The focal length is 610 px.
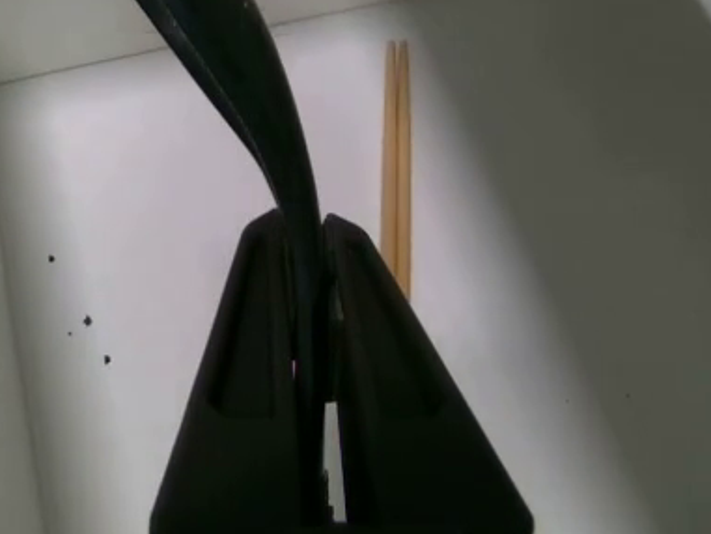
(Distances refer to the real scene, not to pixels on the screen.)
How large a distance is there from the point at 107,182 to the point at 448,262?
15.6 centimetres

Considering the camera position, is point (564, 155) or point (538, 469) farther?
point (564, 155)

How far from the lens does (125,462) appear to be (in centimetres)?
22.7

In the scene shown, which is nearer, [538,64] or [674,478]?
[674,478]

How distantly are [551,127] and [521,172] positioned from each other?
0.029m

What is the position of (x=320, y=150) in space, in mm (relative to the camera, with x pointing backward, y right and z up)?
(-277, -17, 53)

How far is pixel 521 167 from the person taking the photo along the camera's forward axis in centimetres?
28.6

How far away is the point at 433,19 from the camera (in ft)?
1.012

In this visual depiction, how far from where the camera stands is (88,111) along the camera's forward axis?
0.893 feet

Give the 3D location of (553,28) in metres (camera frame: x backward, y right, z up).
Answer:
(-0.314, 0.096, 0.118)

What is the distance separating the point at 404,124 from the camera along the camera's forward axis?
28.5 cm

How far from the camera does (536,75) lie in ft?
0.997

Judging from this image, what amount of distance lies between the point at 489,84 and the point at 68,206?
0.675 feet

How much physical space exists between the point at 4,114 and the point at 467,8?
0.235 m

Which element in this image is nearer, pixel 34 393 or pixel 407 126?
pixel 34 393

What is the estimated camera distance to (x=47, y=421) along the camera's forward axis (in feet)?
0.752

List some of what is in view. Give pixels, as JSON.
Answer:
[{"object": "slim glossy black spoon", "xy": [228, 45]}]

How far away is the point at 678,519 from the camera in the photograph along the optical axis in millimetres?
242
